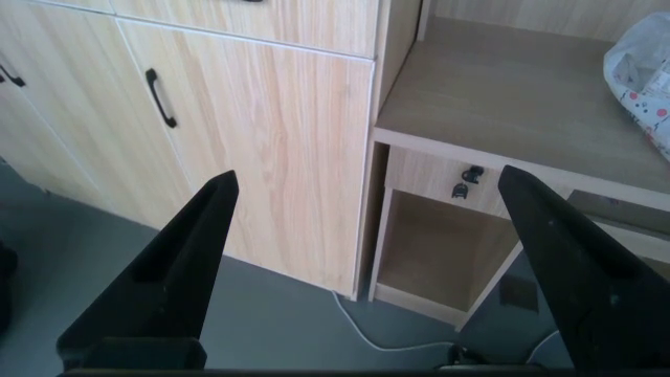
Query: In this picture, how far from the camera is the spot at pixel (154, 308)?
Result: Around 0.076 m
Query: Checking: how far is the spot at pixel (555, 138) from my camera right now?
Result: Around 0.523 m
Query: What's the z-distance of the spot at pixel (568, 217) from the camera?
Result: Around 0.099 m
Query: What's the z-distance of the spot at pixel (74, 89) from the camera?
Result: Around 0.715 m
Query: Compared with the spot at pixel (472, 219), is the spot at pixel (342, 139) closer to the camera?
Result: Yep
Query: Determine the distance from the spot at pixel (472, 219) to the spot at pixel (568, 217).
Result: Around 1.061 m
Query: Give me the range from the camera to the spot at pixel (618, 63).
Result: Around 0.548 m
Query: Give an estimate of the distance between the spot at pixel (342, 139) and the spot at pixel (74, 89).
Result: Around 0.596 m
